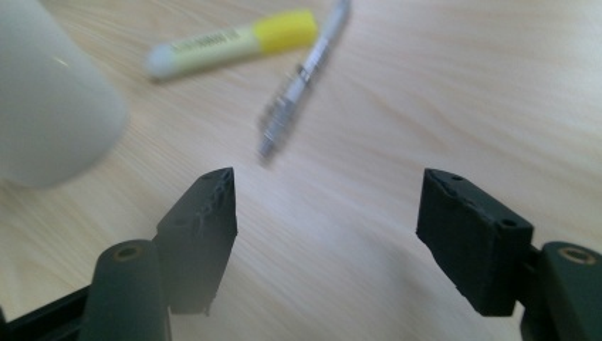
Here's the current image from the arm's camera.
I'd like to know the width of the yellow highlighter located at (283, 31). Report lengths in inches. about 0.9 inches
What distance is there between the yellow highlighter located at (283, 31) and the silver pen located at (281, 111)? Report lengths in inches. about 2.7 inches
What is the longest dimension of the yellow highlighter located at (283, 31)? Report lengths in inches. about 4.6 inches
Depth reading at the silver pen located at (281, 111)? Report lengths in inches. about 6.7 inches
